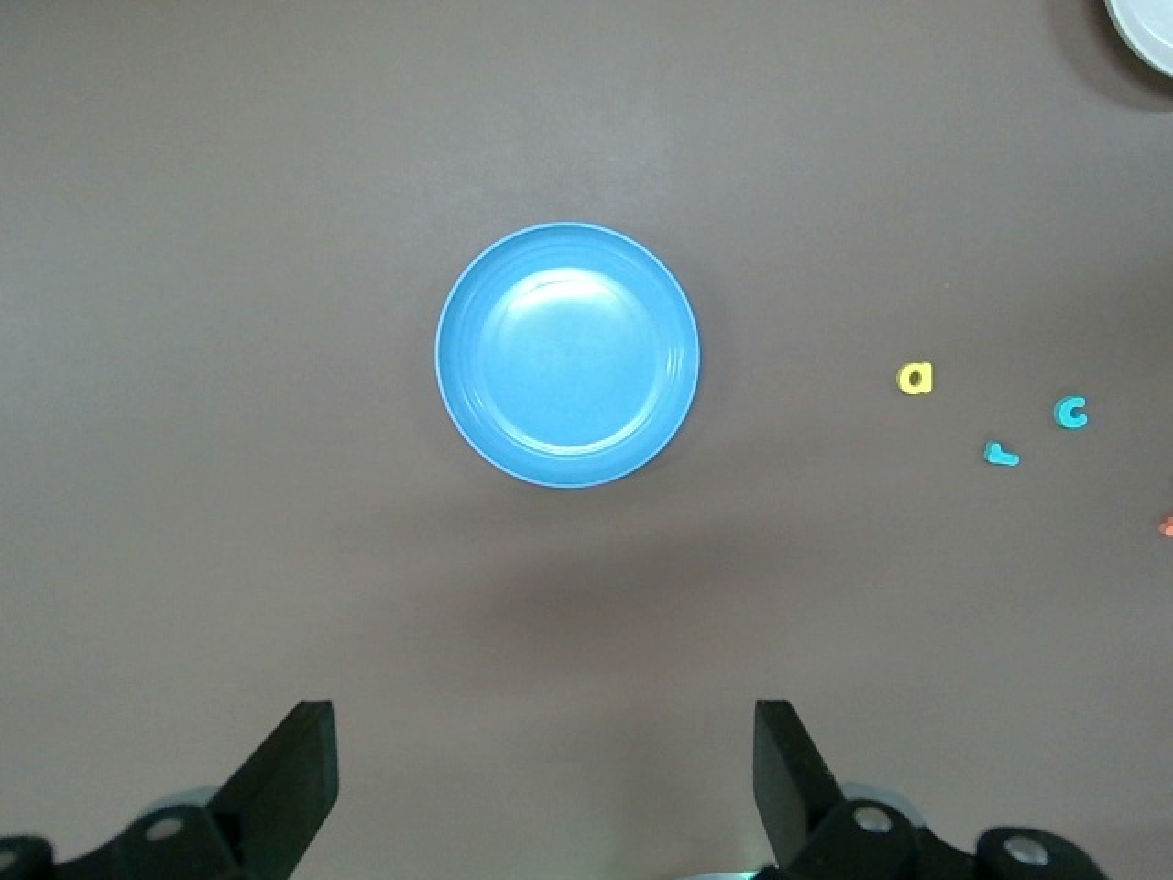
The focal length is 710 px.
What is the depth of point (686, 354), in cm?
53.7
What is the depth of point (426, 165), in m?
0.525
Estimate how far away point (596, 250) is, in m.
0.530
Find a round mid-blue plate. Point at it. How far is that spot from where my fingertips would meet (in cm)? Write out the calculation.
Where the fingertips would meet: pixel (547, 716), depth ≈ 16.4 cm
Round mid-blue plate: pixel (569, 343), depth ≈ 54.7 cm
Ahead = object depth − fingertip depth = 54.7 − 16.4 = 38.3 cm
Right of the fingertips ≈ -0.7 cm
Down from the fingertips ≈ -14.2 cm
Distance = √(ahead² + right² + down²) = √(38.3² + (-0.7)² + (-14.2)²) = 40.9 cm
